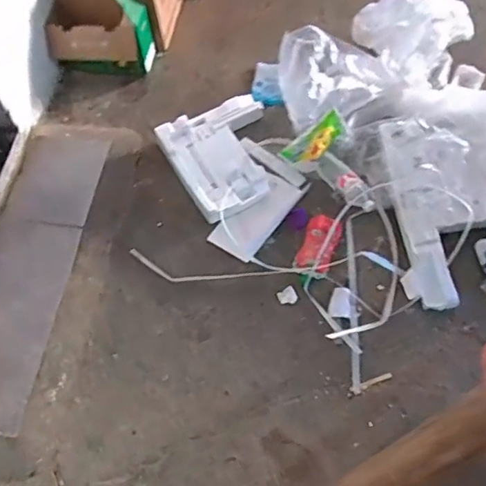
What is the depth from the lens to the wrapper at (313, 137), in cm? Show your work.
Opposite edges: (284, 159), (339, 113)
Real size across the line of sight ≈ 21.1 cm
Apparent size = √((339 - 284)² + (159 - 113)²) = 72 px
Focal length ≈ 510 px
Depth = focal length × real size / apparent size = 510 × 21.1 / 72 = 149.5 cm
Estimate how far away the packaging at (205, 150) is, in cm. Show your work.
Opposite edges: (185, 115), (229, 217)
Real size across the line of sight ≈ 34.1 cm
Apparent size = √((229 - 185)² + (217 - 115)²) = 111 px
Depth = focal length × real size / apparent size = 510 × 34.1 / 111 = 156.7 cm
